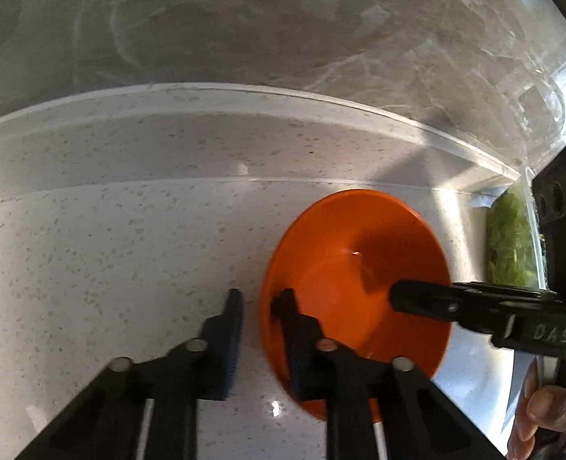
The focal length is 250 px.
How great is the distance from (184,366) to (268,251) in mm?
102

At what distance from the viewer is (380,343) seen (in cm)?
14.6

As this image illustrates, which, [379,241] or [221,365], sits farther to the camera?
[379,241]

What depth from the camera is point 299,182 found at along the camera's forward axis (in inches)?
7.10

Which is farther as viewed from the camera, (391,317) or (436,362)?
(391,317)

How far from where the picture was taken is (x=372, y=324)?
15.3 centimetres

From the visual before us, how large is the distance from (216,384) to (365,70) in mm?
139

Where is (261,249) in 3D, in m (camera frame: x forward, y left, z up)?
(0.157, 0.013, -0.012)

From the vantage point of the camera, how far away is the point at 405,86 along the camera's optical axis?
0.108 m

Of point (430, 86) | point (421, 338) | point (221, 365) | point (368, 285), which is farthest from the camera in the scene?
point (368, 285)

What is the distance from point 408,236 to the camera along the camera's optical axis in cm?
14.3

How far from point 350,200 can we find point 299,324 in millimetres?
70

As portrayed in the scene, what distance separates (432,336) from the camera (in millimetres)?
126

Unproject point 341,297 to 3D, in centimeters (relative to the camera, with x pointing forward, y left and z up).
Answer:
(15.4, -3.8, -4.3)

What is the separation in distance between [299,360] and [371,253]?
10.4 cm

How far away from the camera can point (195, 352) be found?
7.0cm

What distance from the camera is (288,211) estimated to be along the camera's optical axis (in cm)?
17.1
